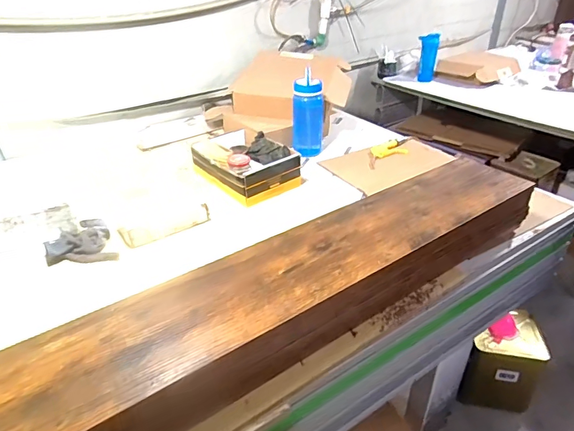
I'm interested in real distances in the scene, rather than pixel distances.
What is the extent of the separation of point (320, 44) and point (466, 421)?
6.107 feet

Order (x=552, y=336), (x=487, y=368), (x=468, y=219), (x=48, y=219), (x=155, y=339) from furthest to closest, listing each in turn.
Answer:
(x=552, y=336) > (x=487, y=368) > (x=48, y=219) > (x=468, y=219) > (x=155, y=339)

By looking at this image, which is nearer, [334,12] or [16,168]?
[16,168]

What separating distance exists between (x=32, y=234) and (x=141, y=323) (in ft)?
1.788

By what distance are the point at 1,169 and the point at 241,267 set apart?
3.852 feet

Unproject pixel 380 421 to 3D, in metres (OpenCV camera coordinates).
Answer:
(0.305, 0.671, 1.333)

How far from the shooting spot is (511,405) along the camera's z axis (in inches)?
63.45

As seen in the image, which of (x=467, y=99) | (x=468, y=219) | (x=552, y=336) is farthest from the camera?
(x=467, y=99)

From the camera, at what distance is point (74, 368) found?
0.556 m

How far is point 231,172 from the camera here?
1147 mm

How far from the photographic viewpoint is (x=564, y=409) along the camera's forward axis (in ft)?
5.323

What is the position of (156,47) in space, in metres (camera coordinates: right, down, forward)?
(-0.557, -0.714, 1.745)

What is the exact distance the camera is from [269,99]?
5.326 feet

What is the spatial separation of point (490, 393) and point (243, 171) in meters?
1.314

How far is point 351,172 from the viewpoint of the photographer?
144.5 centimetres

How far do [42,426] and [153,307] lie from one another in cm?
21.2

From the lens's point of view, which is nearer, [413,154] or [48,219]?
[48,219]

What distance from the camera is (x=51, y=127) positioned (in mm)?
1592

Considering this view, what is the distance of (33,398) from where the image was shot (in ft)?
1.703

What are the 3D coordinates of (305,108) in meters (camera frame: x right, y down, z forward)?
(0.066, -0.383, 1.464)

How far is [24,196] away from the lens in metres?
1.297

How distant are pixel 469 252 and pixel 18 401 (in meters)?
0.883

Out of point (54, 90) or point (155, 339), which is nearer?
point (155, 339)
